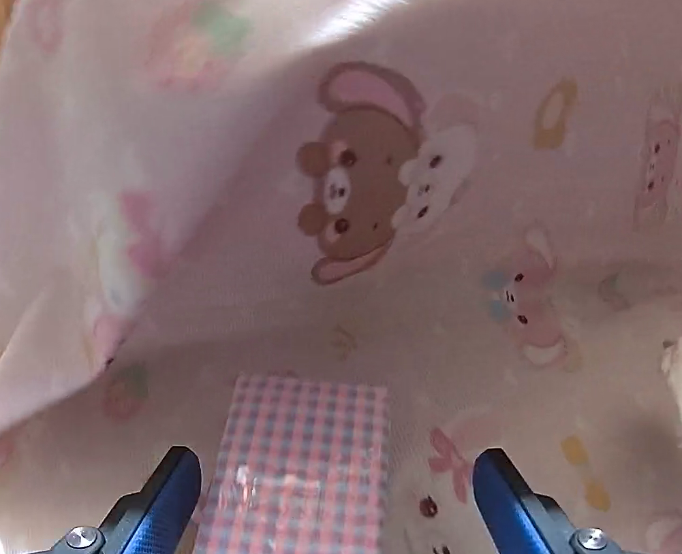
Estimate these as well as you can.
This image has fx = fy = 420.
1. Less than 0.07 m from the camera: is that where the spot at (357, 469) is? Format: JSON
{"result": false}
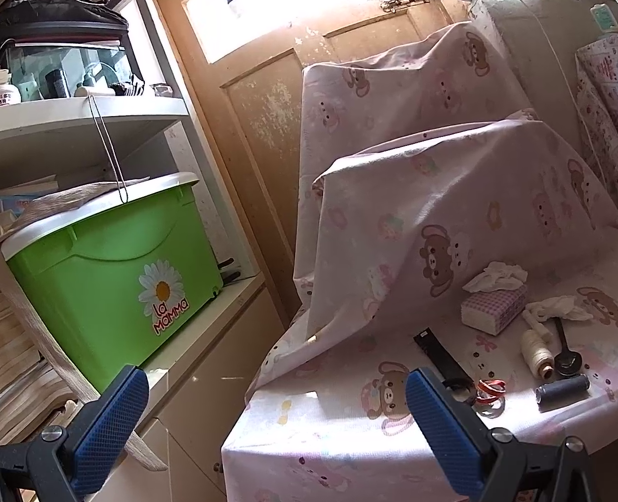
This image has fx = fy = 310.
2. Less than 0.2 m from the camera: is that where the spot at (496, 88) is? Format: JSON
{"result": false}
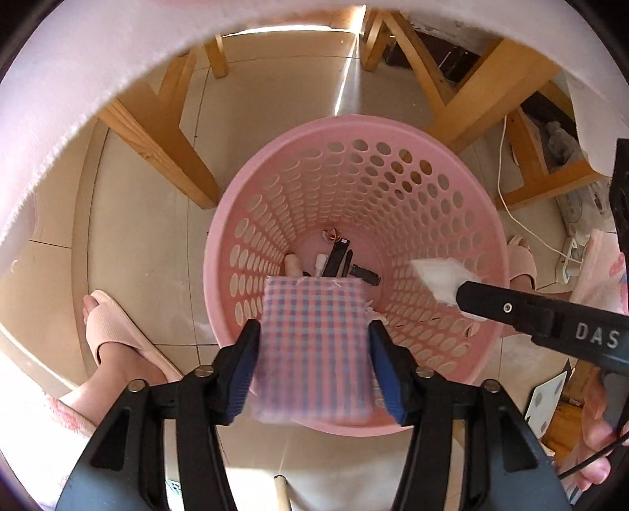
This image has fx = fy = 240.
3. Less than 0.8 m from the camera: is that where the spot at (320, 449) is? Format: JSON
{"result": true}
